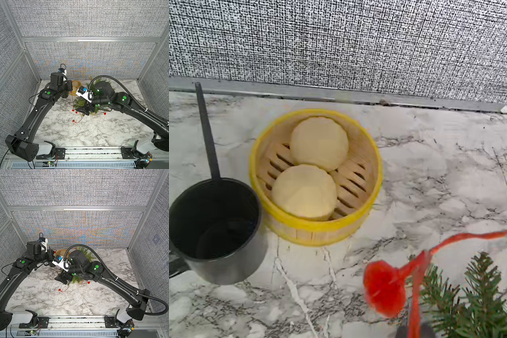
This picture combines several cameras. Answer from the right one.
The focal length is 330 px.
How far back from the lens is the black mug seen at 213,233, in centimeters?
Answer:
40.2 cm.
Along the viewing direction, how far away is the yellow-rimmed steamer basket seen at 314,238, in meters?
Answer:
0.408 m.
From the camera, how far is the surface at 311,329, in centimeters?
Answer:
39.3 cm.
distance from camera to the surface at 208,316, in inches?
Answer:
15.4 in.
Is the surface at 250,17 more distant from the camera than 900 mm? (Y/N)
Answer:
N.
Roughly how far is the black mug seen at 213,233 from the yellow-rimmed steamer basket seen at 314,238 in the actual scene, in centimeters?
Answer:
11.0 cm.
